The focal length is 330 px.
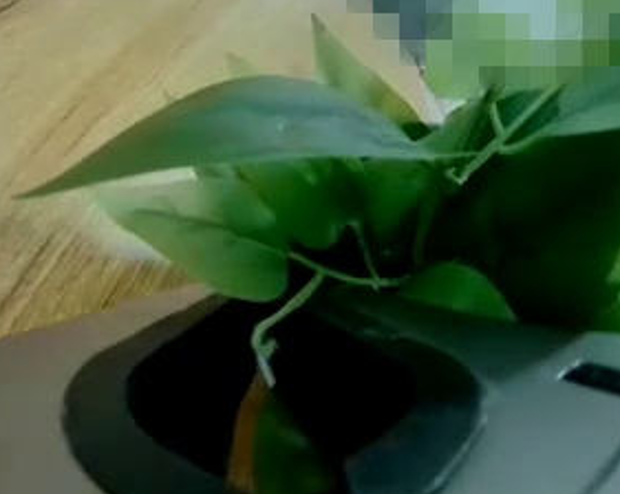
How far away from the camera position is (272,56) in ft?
0.807

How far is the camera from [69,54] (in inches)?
4.32

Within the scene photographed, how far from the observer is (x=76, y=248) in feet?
0.357

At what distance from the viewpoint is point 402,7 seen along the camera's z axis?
1.975 metres

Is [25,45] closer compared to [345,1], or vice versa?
[25,45]

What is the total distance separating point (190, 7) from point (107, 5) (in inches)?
2.84

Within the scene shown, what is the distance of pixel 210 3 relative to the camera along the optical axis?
0.198m

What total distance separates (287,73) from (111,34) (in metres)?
0.161

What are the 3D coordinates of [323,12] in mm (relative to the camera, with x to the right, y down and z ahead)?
(29, -324, 391)

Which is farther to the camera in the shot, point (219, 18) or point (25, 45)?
point (219, 18)

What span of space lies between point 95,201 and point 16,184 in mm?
31

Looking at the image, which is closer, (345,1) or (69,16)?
(69,16)

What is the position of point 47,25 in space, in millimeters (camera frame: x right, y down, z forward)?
(-122, -93, 100)

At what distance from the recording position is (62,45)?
10.7 centimetres

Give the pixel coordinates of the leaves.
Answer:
(479, 195)

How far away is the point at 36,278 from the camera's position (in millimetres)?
96

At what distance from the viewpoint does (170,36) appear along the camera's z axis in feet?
0.530

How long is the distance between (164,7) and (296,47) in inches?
6.29
